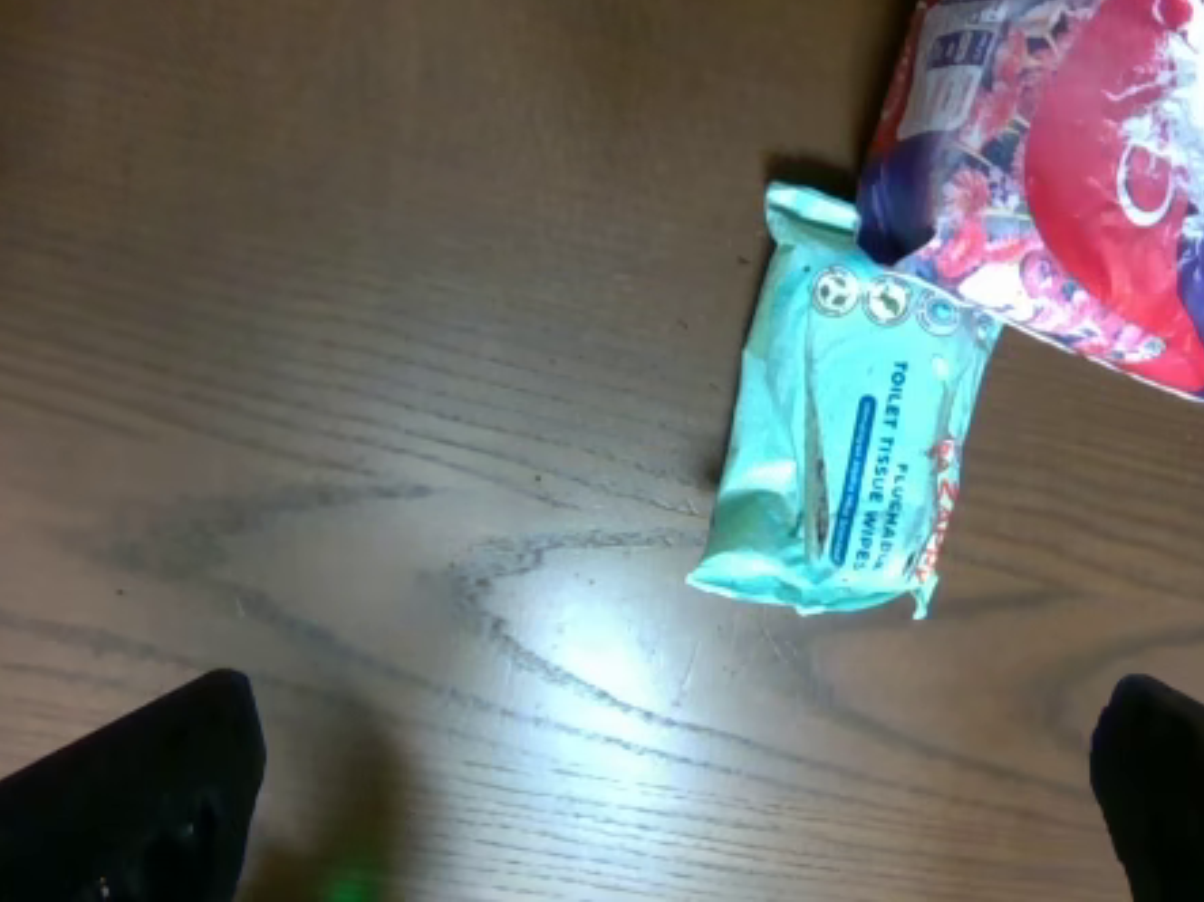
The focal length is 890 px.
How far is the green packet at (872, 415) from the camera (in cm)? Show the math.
Real span: about 6.5 cm
Edges: (741, 388), (965, 434)
Span in pixels = sqrt((965 - 741)^2 + (434 - 388)^2) = 229 px
Distance = focal length * real span / span in pixels = 890 * 6.5 / 229 = 25.3 cm
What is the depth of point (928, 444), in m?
0.248
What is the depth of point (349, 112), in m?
0.253
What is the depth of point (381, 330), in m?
0.270
